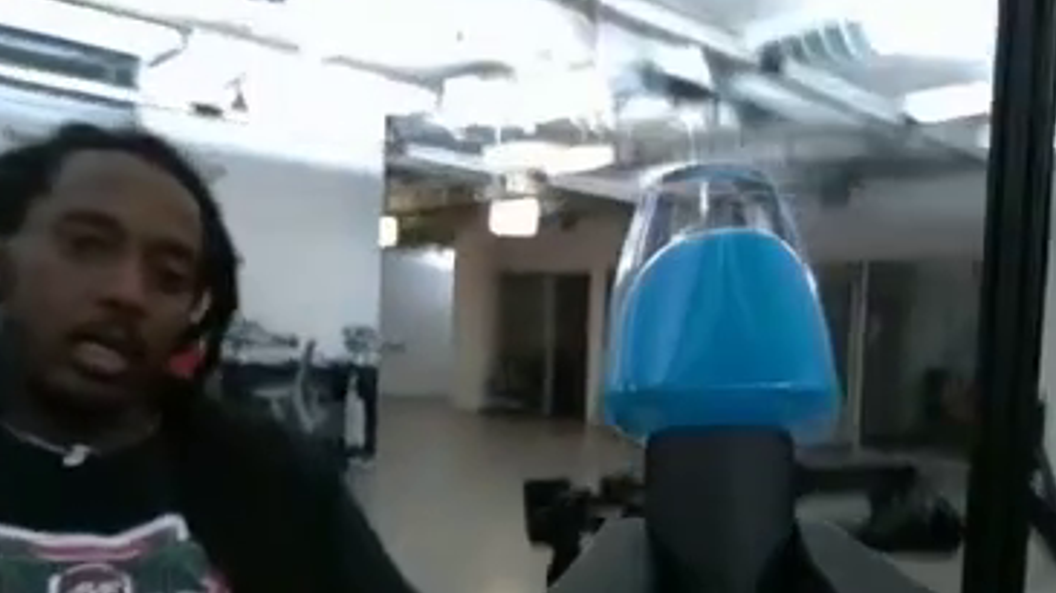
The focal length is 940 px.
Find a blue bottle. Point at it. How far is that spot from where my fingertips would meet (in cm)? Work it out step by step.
Where the fingertips would meet: pixel (713, 555), depth ≈ 10.9 cm
Blue bottle: pixel (721, 308), depth ≈ 9.4 cm
Forward = object depth - fingertip depth = 9.4 - 10.9 = -1.5 cm
Right of the fingertips ≈ -0.1 cm
Down from the fingertips ≈ -2.7 cm
Distance = √(forward² + right² + down²) = √((-1.5)² + (-0.1)² + (-2.7)²) = 3.1 cm
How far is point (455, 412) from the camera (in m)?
5.625
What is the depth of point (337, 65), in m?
5.102
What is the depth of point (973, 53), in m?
4.469
